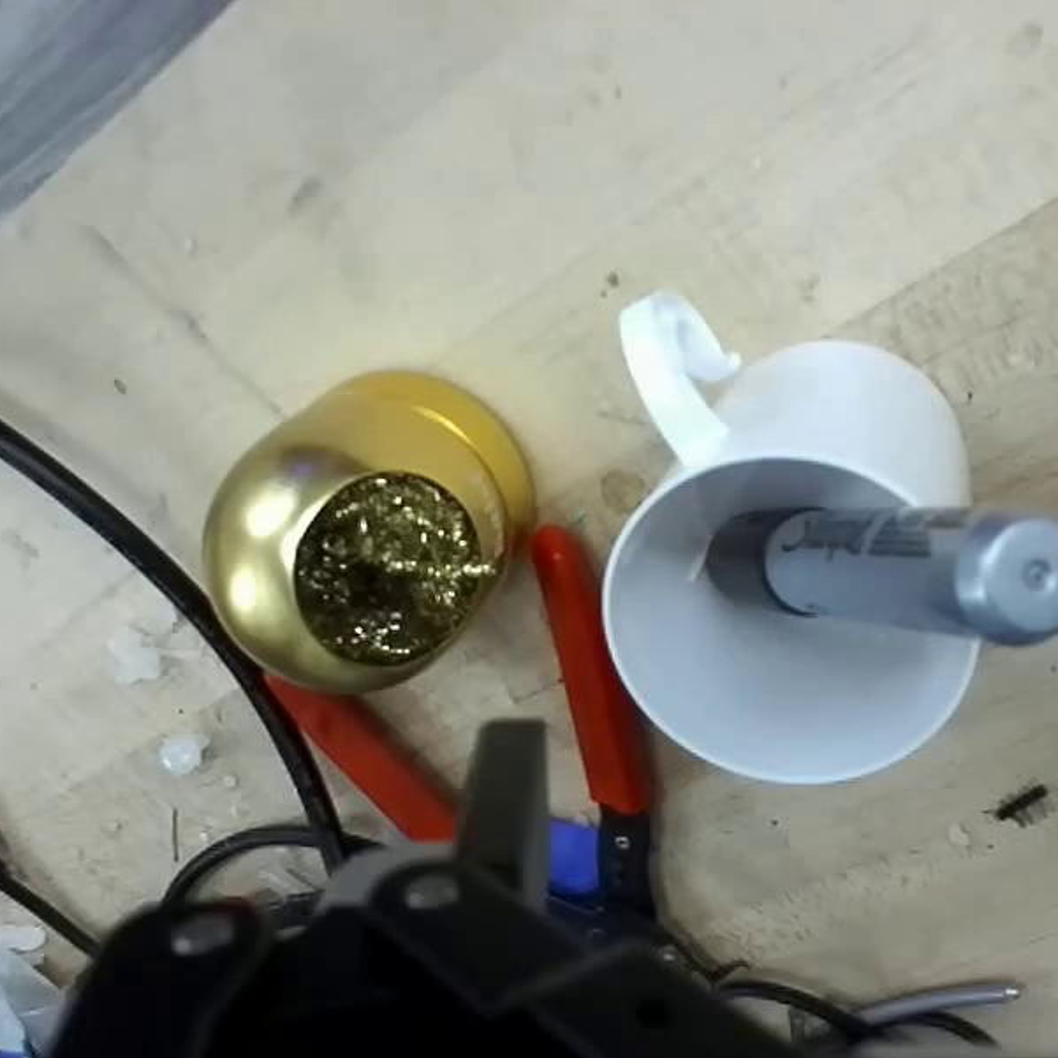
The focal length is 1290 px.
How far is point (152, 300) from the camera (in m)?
0.331
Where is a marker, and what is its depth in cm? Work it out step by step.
Position in the image: (914, 567)
Opposite edges: (891, 628), (908, 507)
Size in the image = sqrt((908 - 891)**2 + (628 - 507)**2) = 122 px
Actual size ~ 2.0 cm
Depth = focal length * actual size / size in the image = 1290 * 2.0 / 122 = 21.1 cm
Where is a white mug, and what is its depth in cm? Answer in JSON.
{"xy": [794, 705], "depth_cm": 26.4}
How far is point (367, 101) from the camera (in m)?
0.297
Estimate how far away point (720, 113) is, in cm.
28.4
